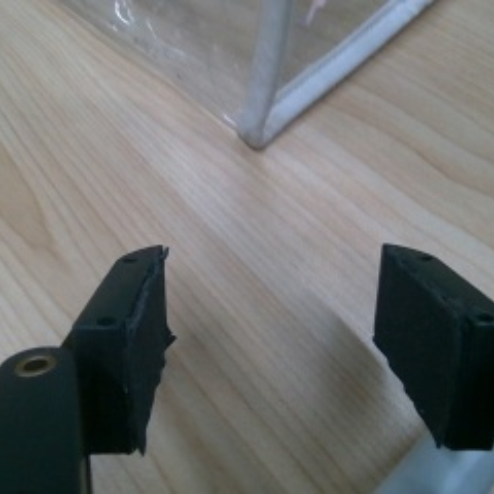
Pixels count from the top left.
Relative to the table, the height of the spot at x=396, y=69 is 0 centimeters.
